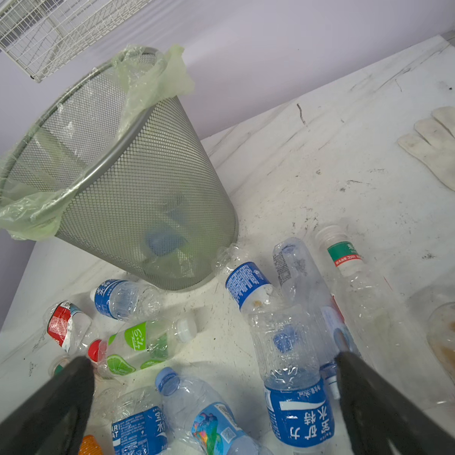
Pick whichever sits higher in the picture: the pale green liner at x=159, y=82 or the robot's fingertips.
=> The pale green liner at x=159, y=82 is higher in the picture.
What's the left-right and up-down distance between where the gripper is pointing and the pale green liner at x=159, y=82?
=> Jog 4.8 cm left and 8.7 cm up.
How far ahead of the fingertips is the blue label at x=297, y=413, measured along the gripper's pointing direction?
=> I'd say 7.9 cm.
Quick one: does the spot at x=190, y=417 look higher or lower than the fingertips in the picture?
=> In the picture, the spot at x=190, y=417 appears lower than the fingertips.
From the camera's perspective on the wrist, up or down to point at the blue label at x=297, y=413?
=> It has to go down to point at the blue label at x=297, y=413.
